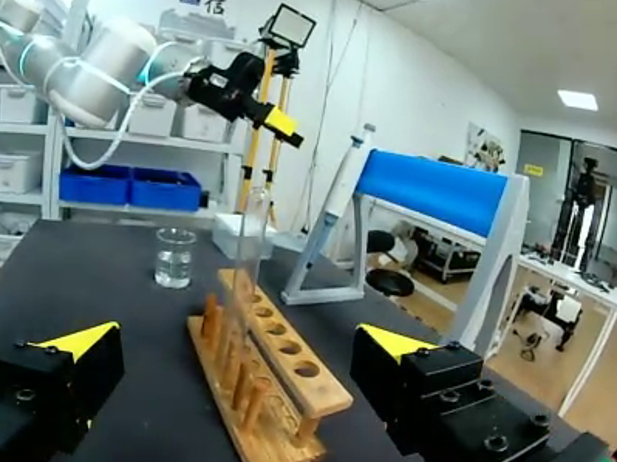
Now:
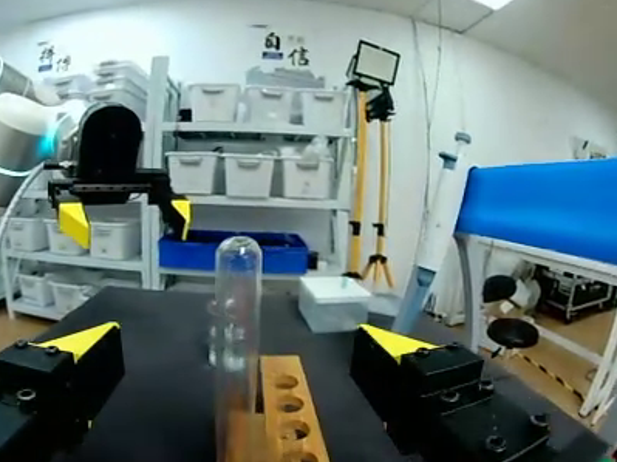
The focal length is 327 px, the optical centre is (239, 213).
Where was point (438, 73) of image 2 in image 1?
[348, 42]
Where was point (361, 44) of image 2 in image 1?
[281, 7]
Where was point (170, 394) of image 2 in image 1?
[135, 308]
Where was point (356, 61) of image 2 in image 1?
[273, 21]
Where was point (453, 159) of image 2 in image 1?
[360, 142]
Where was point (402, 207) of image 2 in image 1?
[292, 158]
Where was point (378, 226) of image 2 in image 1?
[267, 172]
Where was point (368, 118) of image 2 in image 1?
[273, 73]
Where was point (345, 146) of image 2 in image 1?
hidden
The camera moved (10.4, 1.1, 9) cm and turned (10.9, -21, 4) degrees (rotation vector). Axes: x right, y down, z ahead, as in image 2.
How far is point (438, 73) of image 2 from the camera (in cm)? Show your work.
Match in image 1: (348, 42)
Lens distortion: too large to triangulate
Depth ≈ 225.9 cm
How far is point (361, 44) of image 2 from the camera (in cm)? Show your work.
Match in image 1: (281, 7)
Lens distortion: too large to triangulate
Depth ≈ 145.9 cm
